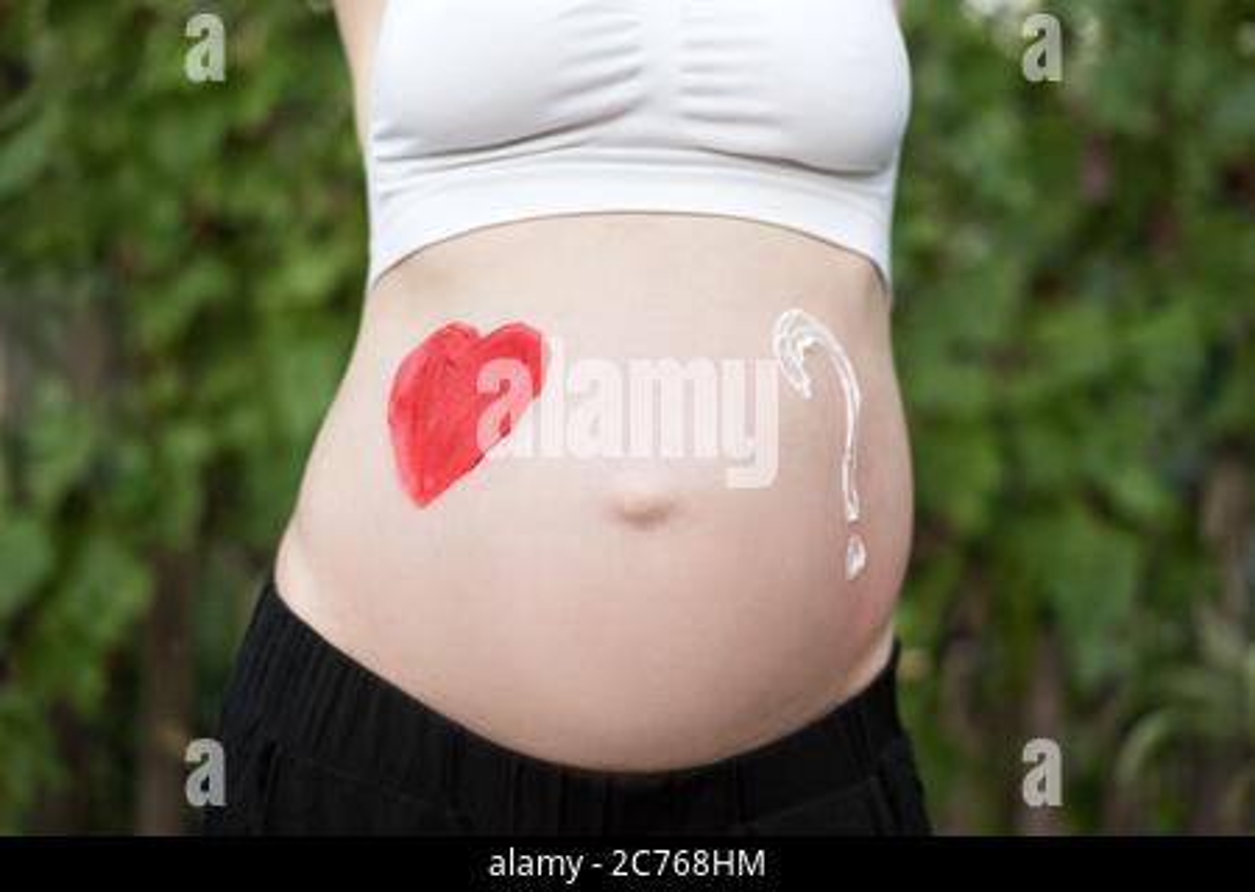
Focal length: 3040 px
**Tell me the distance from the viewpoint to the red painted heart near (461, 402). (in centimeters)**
159.4 cm

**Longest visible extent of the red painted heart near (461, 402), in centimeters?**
10.5 cm

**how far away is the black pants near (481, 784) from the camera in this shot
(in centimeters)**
159.1 cm

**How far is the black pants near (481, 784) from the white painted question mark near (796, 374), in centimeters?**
27.2 cm

